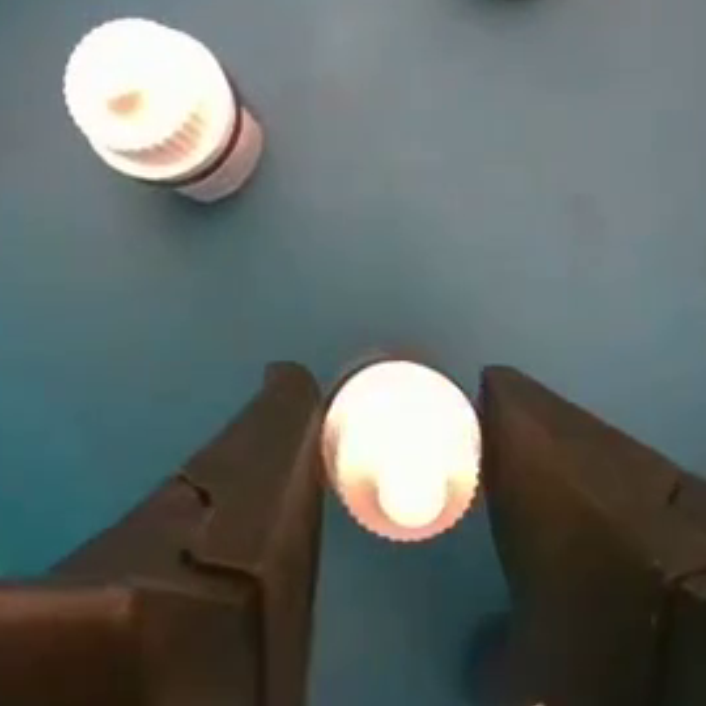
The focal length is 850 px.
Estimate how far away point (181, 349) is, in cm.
13.0
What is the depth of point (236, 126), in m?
0.107
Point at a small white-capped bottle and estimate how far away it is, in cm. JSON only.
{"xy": [401, 427], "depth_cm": 8.4}
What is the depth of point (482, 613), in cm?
12.7
